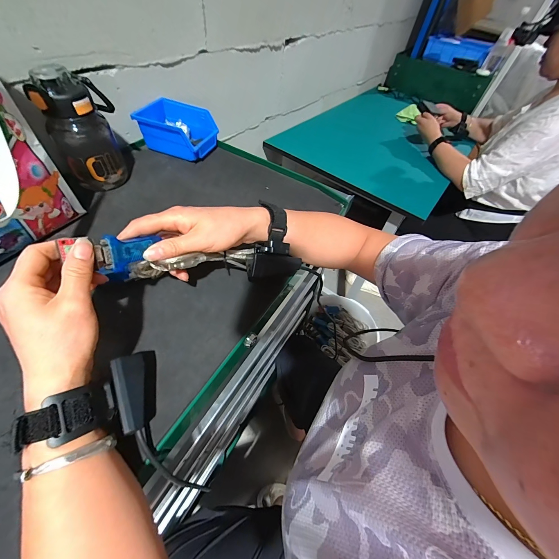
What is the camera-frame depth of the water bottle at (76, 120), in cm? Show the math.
Opposite edges: (48, 64), (120, 186)
Actual span across the view: about 24.2 cm
Span in pixels = sqrt((120 - 48)^2 + (186 - 64)^2) = 142 px
Focal length: about 260 px
Depth = focal length * actual span / span in pixels = 260 * 24.2 / 142 = 44.3 cm
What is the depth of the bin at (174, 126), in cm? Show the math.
Opposite edges: (130, 116), (217, 140)
Actual span across the view: about 19.5 cm
Span in pixels = sqrt((217 - 130)^2 + (140 - 116)^2) = 90 px
Depth = focal length * actual span / span in pixels = 260 * 19.5 / 90 = 56.3 cm
